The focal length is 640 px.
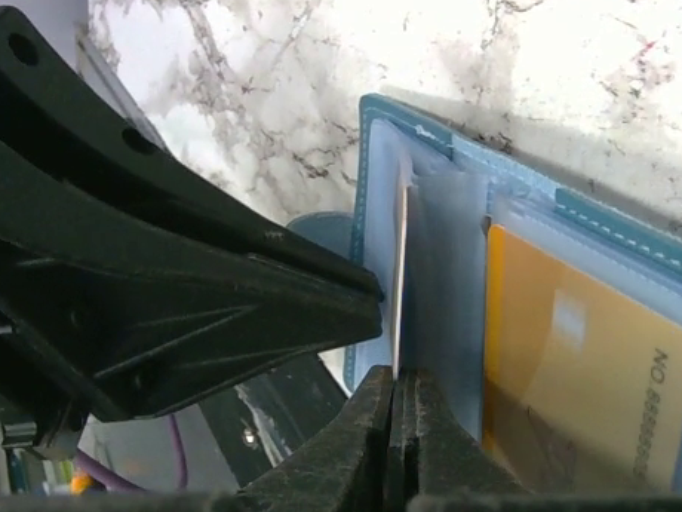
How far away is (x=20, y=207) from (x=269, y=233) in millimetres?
60

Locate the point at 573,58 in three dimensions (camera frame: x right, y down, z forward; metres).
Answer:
(0.050, -0.043, 0.136)

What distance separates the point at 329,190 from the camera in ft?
0.78

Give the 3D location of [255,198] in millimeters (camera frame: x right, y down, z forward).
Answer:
(-37, -26, 303)

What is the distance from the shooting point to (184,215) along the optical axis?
179mm

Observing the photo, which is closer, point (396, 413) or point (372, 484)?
point (372, 484)

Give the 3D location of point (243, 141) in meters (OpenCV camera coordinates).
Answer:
(-0.043, -0.052, 0.309)

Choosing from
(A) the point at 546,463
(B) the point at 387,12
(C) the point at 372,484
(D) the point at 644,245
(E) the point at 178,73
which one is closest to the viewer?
(C) the point at 372,484

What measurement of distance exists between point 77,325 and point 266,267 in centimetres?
5.1

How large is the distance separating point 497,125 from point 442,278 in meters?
0.04

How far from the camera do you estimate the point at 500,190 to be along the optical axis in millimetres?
142

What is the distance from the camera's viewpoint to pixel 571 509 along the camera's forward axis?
0.03 meters

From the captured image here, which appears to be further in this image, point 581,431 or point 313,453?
point 581,431

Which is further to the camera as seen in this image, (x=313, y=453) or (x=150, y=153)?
(x=150, y=153)

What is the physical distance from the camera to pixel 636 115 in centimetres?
12.3

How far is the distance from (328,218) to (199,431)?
0.780ft

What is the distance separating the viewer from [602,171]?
13.1cm

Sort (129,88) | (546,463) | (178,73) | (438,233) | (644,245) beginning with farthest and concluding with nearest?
(129,88)
(178,73)
(438,233)
(546,463)
(644,245)

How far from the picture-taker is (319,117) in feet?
0.79

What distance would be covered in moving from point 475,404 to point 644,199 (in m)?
0.07

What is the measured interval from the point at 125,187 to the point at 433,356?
0.299ft

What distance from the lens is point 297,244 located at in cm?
18.7

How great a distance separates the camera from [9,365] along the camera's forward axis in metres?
0.18
